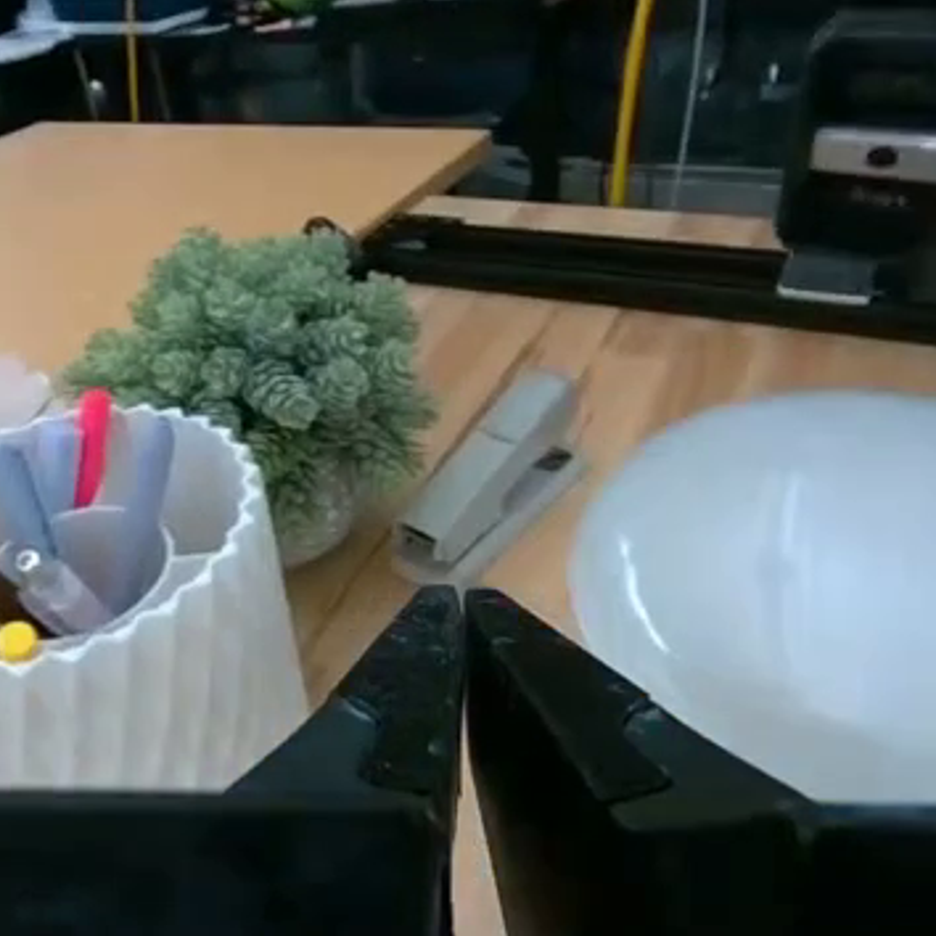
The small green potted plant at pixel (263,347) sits 31.1 centimetres from the camera.
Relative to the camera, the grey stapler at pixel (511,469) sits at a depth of 38.2 centimetres.
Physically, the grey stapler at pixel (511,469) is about 11.7 centimetres in length.
